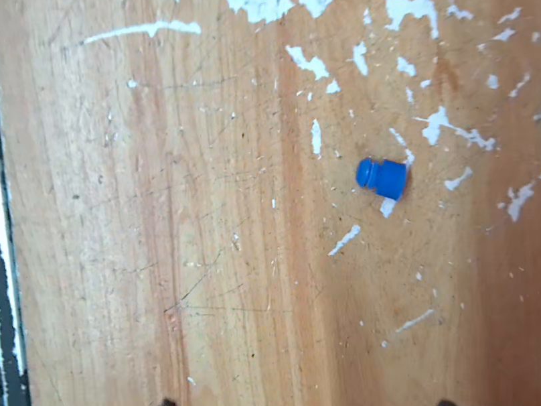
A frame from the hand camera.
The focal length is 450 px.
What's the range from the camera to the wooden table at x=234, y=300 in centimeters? Around 21.6 centimetres
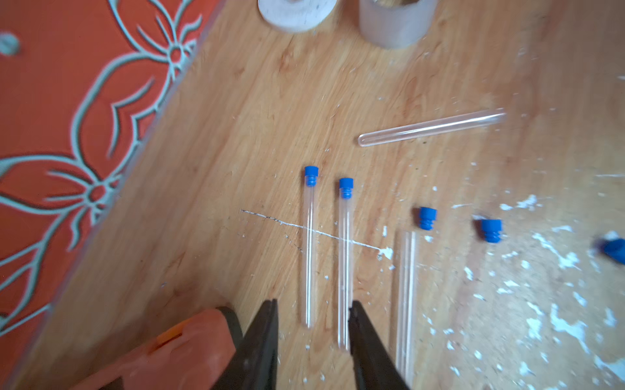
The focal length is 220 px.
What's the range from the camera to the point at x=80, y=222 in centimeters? Around 31.3 centimetres
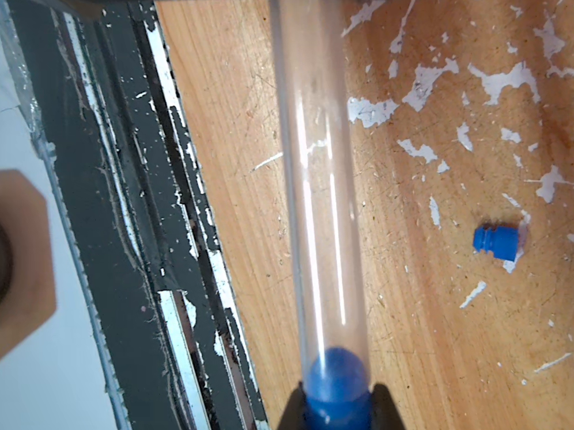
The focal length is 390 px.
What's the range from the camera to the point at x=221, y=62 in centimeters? Around 24.0 centimetres
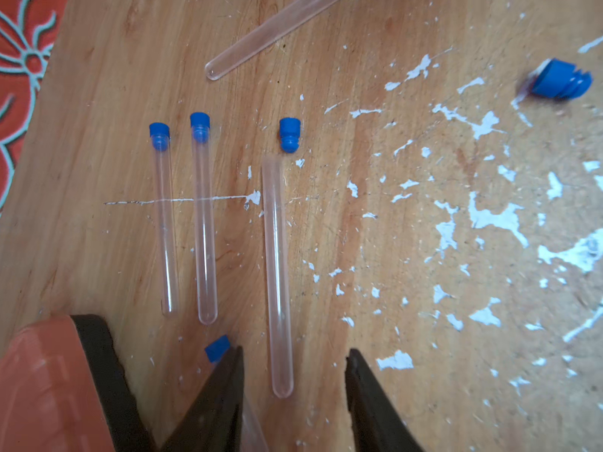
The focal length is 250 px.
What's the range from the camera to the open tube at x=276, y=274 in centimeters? Around 18.1 centimetres
